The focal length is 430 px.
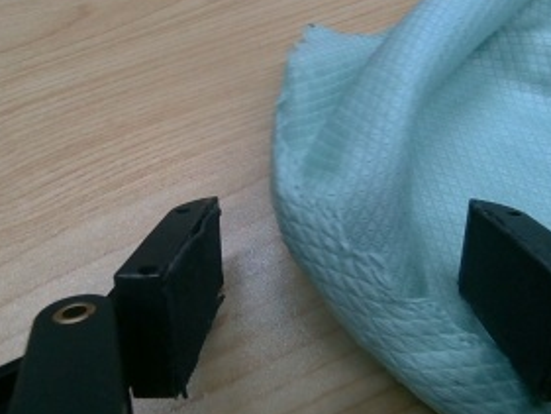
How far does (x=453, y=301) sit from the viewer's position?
0.088 metres

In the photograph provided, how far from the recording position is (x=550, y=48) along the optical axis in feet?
0.426

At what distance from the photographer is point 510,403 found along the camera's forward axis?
7.0 cm

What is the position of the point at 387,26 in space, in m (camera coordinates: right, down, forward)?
(0.041, -0.067, 0.155)

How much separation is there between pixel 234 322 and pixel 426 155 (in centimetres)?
7.2

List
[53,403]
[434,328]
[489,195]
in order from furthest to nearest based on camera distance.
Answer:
[489,195] > [434,328] > [53,403]

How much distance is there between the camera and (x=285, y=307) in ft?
0.339

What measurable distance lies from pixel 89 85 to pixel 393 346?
0.414 ft

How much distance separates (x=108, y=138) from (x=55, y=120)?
0.020m

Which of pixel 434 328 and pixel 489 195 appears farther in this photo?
pixel 489 195

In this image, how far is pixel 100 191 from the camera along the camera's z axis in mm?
123

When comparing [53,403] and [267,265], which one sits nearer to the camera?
[53,403]

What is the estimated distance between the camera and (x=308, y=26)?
147mm

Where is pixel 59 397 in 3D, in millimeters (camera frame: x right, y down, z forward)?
(-25, 22, 51)

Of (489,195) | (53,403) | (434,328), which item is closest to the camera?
(53,403)

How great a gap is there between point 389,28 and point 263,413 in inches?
5.22

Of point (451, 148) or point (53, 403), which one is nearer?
point (53, 403)

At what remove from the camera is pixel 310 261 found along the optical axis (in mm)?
90

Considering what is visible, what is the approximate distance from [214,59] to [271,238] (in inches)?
2.84

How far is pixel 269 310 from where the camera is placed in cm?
10.3

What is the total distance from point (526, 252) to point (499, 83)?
0.286 feet

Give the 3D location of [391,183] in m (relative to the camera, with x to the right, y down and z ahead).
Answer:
(0.026, -0.005, 0.092)

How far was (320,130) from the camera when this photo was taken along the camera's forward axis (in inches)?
3.86
